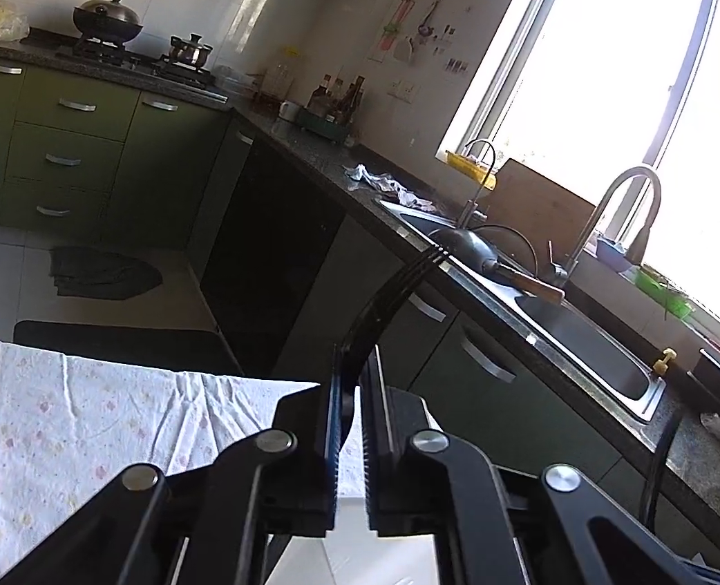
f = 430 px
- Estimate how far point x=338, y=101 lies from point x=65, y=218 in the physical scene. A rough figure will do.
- I'd say 4 ft.
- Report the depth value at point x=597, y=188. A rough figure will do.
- Looks like 4 ft.
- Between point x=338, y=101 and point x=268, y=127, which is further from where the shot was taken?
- Point x=338, y=101 is further away.
